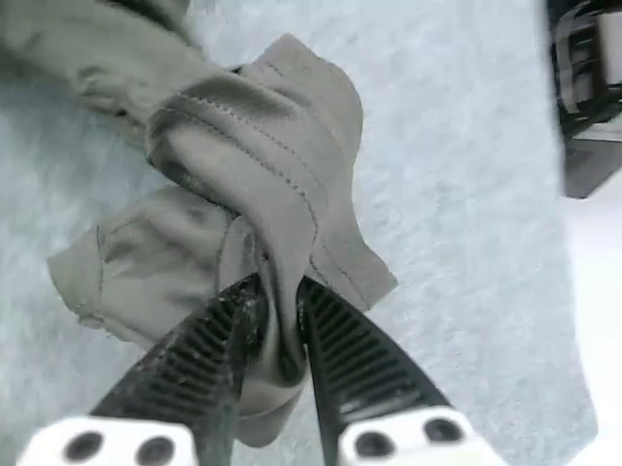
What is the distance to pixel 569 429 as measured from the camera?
50.0 centimetres

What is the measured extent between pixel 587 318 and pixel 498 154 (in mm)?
308

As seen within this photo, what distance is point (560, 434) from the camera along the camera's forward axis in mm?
493

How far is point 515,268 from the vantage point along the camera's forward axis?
410 millimetres

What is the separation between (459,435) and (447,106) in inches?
12.12

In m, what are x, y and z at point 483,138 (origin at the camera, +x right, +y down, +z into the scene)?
(0.146, -0.073, 0.364)

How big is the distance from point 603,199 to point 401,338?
0.472m

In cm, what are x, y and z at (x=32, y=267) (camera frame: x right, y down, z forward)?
(-14.4, 2.1, 23.4)

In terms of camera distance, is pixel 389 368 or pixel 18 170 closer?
pixel 389 368

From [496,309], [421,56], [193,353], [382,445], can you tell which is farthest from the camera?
[496,309]

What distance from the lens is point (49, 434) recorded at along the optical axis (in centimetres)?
7.3

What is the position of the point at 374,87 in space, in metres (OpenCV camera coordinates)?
(0.049, -0.097, 0.310)

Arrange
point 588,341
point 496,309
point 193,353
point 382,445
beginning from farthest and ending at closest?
point 588,341 > point 496,309 > point 193,353 > point 382,445

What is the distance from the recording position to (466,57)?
341 millimetres

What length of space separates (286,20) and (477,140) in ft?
0.606

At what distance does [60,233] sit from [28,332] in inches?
2.22

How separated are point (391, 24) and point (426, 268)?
0.611 feet

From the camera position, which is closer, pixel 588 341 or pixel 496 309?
pixel 496 309

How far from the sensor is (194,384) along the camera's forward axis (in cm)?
8.9

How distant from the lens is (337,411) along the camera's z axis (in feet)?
0.275

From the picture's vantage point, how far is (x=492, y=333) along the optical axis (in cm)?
41.2

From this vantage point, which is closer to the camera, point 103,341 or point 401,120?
point 103,341

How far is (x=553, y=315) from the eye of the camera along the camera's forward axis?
1.475ft
